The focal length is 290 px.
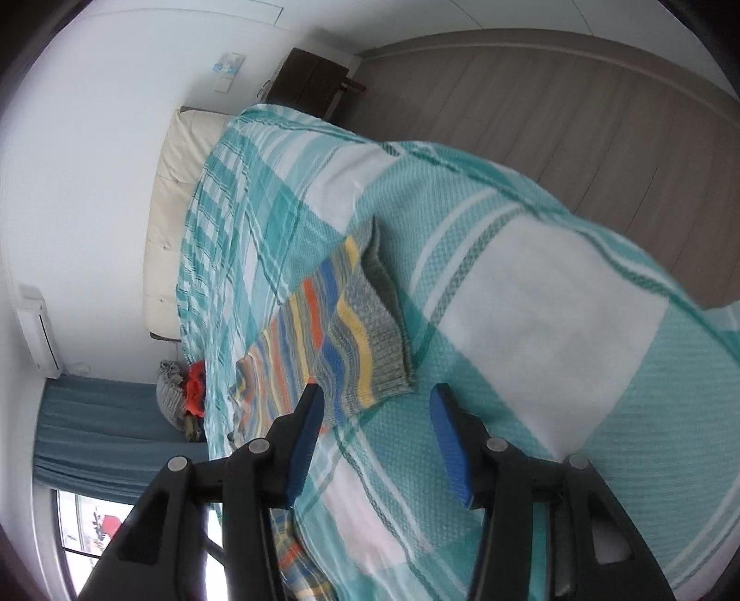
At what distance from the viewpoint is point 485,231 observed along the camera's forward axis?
10.8 centimetres

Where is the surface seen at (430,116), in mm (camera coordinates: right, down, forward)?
(200, -702, 802)

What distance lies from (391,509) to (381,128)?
1.291 m

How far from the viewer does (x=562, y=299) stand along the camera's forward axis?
0.083 m

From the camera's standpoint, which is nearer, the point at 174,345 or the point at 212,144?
the point at 212,144

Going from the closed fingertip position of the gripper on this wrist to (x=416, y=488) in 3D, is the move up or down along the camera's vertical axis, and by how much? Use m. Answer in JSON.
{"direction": "down", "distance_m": 0.041}

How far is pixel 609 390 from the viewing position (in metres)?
0.065

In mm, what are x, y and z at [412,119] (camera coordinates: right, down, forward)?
(147, -741, 875)

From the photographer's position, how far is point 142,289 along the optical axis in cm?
157.0

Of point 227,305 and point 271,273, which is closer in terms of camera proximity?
point 271,273

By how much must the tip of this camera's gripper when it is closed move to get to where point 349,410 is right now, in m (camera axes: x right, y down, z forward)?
(-0.015, 0.017, 0.027)

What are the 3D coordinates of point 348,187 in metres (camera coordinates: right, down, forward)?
(-0.017, -0.088, 0.179)

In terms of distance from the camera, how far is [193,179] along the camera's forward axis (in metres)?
1.204

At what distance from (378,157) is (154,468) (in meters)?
2.627

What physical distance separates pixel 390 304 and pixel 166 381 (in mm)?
2703

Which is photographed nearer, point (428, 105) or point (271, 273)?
point (271, 273)

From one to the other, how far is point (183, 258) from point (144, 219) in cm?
41.3

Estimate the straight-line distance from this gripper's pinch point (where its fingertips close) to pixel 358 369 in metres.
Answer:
0.024

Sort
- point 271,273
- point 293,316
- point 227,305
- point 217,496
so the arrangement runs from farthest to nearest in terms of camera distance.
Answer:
point 227,305
point 271,273
point 293,316
point 217,496

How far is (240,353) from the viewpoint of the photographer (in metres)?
0.435

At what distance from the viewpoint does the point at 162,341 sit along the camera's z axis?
1.972m

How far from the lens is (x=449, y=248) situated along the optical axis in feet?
0.385

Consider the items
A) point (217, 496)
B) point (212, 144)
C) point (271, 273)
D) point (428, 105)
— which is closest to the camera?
point (217, 496)

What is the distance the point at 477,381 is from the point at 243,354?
0.403 meters

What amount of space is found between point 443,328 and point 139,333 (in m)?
2.610

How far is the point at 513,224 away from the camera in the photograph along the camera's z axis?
0.103 m

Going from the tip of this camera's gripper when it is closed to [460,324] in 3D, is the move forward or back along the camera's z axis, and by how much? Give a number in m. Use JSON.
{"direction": "back", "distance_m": 0.022}
